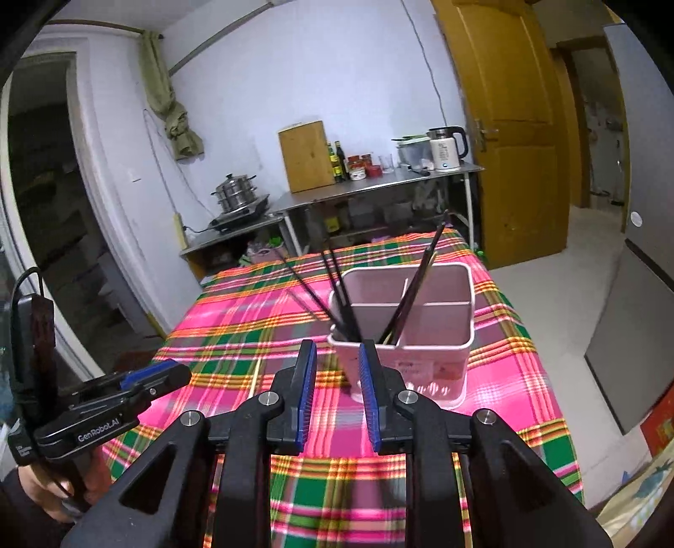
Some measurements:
Q1. Point (483, 277) and the cutting board @ (306, 156): which of them is farther from the lens?
A1. The cutting board @ (306, 156)

Q2. The steamer pot @ (236, 196) and the kettle @ (447, 149): which of them is farther from the lens?
A2. The steamer pot

Q3. Point (501, 321) and point (156, 346): which of them is farther from the lens?
A3. Point (156, 346)

Q4. Point (176, 415) and point (508, 255): which of them is farther from the lens?
A4. Point (508, 255)

